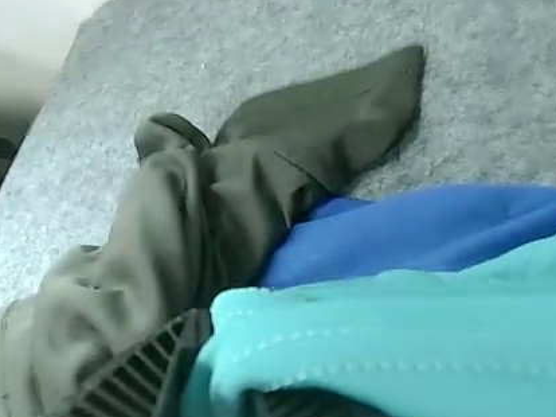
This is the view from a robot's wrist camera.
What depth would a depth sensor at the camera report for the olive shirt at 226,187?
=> 26.1 centimetres.
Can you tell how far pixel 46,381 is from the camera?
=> 20.9 centimetres.
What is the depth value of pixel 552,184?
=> 21.6 centimetres.
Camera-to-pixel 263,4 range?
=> 39.9 centimetres.
